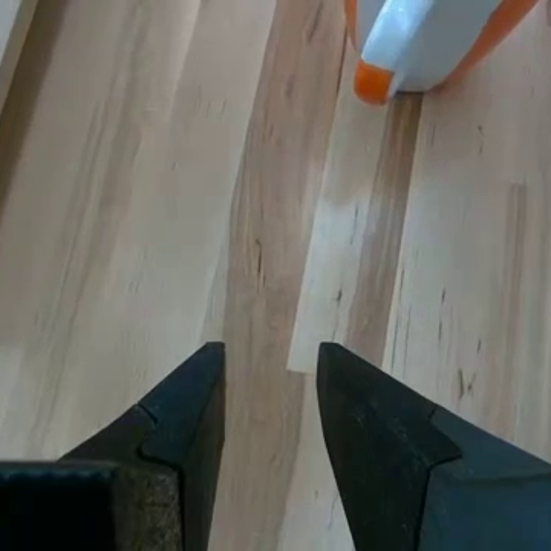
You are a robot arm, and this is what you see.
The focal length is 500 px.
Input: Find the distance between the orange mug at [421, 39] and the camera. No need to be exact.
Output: 18 centimeters
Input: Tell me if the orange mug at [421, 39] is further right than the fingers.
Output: yes
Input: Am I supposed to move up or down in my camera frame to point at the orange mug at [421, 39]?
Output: up
